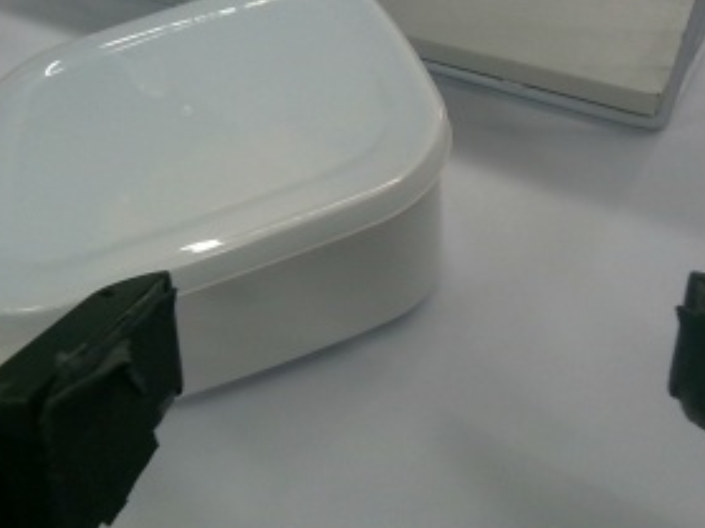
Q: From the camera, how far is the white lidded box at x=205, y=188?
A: Approximately 13.3 centimetres.
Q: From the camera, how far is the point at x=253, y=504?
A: Approximately 15.0 centimetres.
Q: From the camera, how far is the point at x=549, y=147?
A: Approximately 20.7 centimetres.
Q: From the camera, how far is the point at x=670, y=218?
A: Approximately 17.9 centimetres.
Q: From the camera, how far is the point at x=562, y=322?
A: Approximately 16.5 centimetres.
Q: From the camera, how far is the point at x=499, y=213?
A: Approximately 19.3 centimetres.
